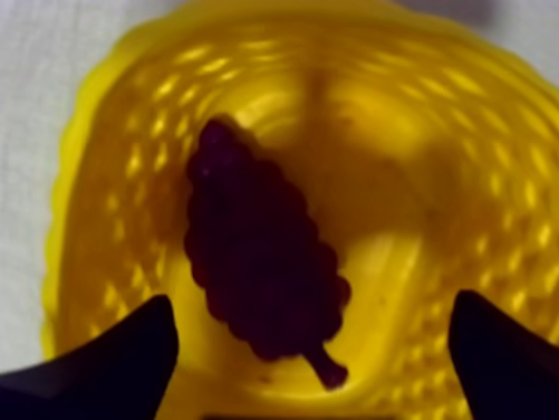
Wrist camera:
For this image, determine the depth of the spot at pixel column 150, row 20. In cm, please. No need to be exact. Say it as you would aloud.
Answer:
Nineteen centimetres
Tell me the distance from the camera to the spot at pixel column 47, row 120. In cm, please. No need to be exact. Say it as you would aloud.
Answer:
Twenty-one centimetres
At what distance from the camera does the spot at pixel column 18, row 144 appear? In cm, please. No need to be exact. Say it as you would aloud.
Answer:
Twenty-one centimetres
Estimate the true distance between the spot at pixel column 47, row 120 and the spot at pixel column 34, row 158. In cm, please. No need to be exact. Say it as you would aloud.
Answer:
Two centimetres
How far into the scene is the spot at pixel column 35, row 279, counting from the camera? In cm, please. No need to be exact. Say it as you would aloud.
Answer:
Twenty-three centimetres
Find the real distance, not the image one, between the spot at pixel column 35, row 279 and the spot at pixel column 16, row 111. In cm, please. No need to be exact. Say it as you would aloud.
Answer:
Ten centimetres
